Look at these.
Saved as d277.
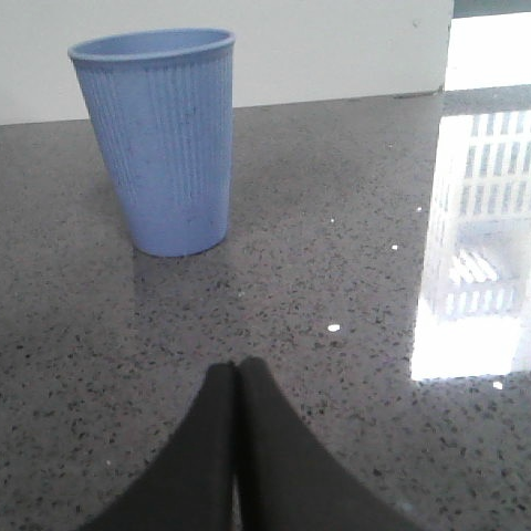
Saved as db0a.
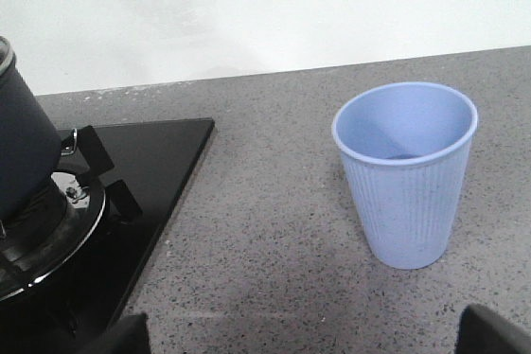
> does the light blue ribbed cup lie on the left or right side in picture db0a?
right
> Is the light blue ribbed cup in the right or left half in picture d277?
left
